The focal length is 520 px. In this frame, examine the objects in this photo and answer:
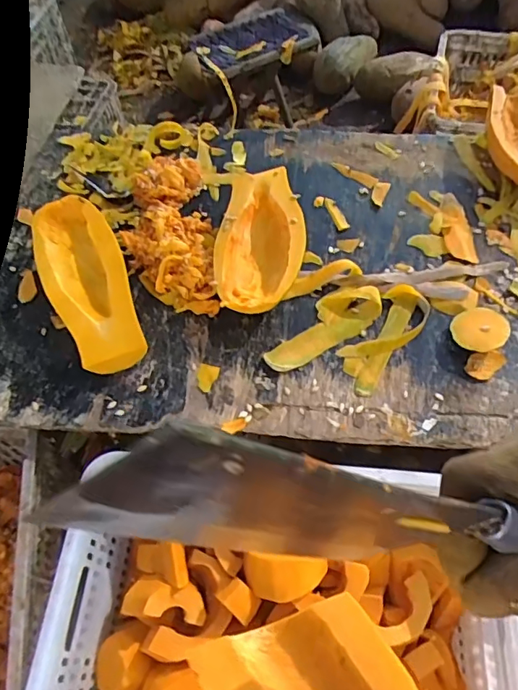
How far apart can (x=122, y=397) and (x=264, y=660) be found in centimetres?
40.1

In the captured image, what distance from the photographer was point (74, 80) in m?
1.128

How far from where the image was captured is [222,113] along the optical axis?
1373mm

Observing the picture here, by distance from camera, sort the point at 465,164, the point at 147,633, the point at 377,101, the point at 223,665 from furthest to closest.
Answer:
1. the point at 377,101
2. the point at 465,164
3. the point at 147,633
4. the point at 223,665

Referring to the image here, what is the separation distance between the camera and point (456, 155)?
0.952 metres

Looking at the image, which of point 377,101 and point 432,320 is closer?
point 432,320

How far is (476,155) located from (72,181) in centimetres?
74.3

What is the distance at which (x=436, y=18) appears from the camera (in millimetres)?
1764

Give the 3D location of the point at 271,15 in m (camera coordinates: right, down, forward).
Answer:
(0.033, -0.862, 1.353)

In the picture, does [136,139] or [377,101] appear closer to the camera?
[136,139]

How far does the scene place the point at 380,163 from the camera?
0.951 m

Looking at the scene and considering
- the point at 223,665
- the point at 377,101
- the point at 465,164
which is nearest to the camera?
the point at 223,665

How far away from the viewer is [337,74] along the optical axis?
1490 mm

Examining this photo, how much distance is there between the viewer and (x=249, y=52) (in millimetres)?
1284

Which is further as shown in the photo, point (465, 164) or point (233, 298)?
point (465, 164)

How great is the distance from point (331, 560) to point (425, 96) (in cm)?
96.1

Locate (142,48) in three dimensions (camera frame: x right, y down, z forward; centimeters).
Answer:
(-38.0, -96.2, 168.0)

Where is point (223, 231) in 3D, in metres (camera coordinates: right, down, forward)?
(-0.052, -0.168, 0.767)

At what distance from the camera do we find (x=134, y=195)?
87.1 centimetres

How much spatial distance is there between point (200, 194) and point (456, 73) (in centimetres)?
89.1

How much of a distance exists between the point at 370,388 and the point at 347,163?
46.6cm

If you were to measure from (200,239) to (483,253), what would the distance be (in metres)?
0.444

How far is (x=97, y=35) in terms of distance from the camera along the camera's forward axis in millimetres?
1712
